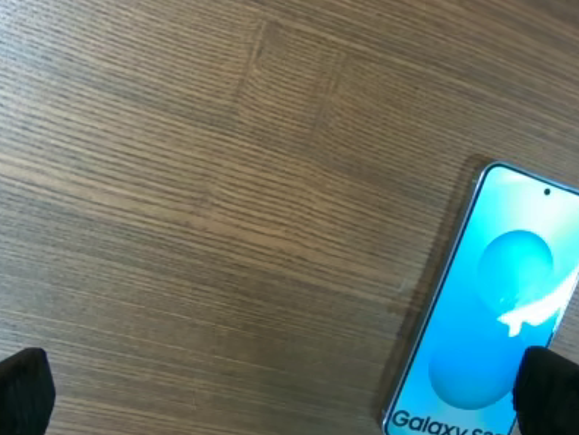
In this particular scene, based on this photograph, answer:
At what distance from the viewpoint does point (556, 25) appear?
224mm

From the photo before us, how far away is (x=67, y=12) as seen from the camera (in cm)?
18.6

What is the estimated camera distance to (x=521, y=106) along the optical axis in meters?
0.227

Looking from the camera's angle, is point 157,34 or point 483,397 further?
point 483,397

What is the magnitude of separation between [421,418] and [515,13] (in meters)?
0.202

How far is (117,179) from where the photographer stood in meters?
0.201

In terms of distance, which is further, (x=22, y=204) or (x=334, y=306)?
(x=334, y=306)

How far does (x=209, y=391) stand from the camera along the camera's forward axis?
0.737 feet

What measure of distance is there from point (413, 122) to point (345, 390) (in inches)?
5.29

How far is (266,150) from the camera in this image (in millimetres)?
210

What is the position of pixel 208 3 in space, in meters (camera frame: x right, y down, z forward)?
(-0.034, -0.089, 0.195)

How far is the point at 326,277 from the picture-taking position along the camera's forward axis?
22.5 cm

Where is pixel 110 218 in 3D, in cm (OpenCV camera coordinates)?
(-7.7, 0.1, 20.3)

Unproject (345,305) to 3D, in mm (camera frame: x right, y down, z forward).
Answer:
(27, 42, 229)

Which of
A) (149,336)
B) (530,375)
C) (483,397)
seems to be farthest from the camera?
(483,397)

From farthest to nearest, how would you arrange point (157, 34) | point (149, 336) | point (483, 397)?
point (483, 397) > point (149, 336) > point (157, 34)

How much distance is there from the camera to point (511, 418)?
0.252 m

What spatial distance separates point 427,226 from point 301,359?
0.088m

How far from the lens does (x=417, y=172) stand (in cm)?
22.4

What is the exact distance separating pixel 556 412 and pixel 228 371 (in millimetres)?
165

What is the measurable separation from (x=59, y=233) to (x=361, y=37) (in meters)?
0.156

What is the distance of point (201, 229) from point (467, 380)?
0.154 meters
